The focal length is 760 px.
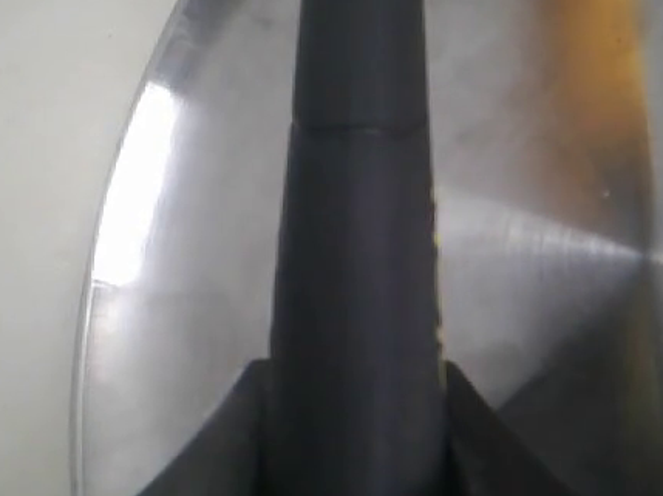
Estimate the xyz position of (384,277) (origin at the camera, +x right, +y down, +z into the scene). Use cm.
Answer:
(0.6, 0.3, 8.6)

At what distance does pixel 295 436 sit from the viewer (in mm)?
81

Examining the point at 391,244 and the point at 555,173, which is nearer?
the point at 391,244

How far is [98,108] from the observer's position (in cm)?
24.5

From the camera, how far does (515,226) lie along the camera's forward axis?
5.28 inches

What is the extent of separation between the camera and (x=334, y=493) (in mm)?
77

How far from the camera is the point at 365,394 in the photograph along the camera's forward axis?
0.080 meters

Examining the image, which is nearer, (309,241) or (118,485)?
(309,241)

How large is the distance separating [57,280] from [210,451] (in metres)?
0.163

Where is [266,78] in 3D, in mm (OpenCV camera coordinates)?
(-15, -40, 178)

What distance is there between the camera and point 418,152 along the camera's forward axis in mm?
95

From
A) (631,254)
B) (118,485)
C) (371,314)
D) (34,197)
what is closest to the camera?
(371,314)

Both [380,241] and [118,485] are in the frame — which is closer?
[380,241]

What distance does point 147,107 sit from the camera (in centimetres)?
19.3

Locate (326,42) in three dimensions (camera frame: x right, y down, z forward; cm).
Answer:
(-0.1, -2.7, 10.0)

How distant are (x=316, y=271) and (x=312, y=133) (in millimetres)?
19

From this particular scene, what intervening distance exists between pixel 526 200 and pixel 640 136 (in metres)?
0.022

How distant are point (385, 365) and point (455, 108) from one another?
7.9 centimetres

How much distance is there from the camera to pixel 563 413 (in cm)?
12.3

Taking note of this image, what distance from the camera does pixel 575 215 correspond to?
0.128 meters

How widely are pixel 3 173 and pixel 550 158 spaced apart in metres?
0.211

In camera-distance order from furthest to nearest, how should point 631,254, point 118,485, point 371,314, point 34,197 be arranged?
point 34,197 → point 118,485 → point 631,254 → point 371,314
